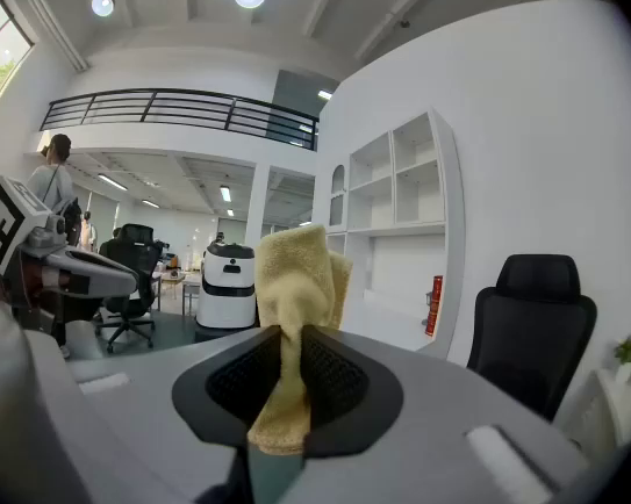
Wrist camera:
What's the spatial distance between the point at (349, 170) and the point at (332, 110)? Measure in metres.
1.720
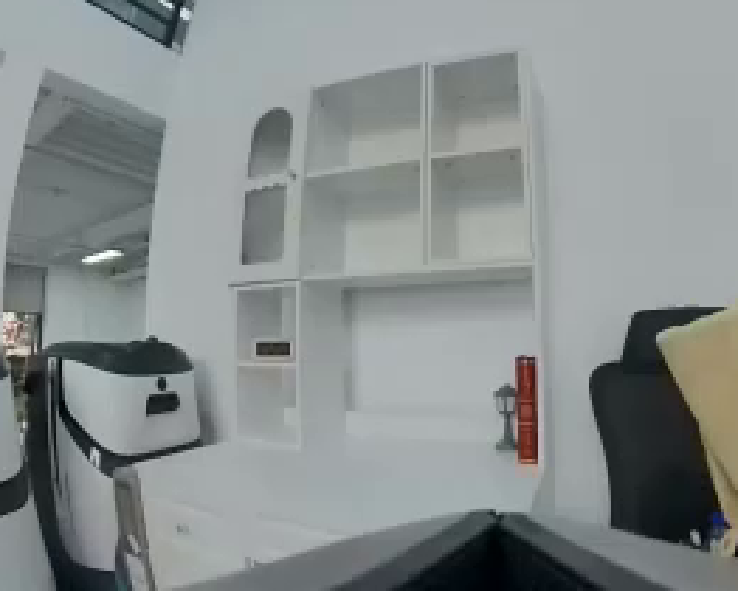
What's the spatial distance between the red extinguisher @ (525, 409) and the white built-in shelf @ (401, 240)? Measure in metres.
0.692
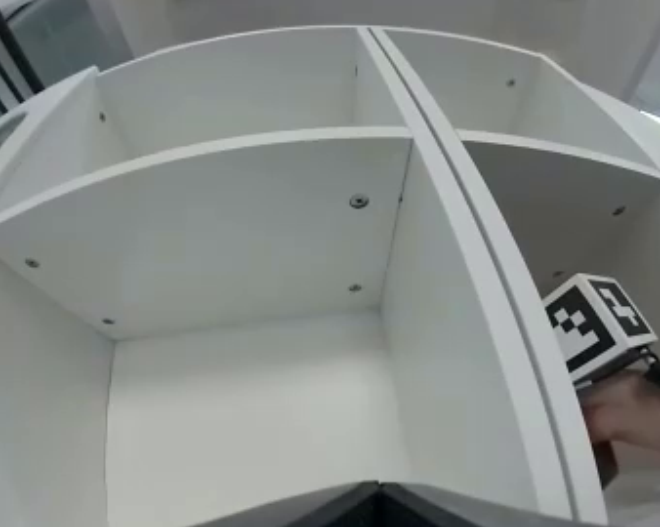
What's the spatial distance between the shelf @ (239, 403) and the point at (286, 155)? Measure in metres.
0.272
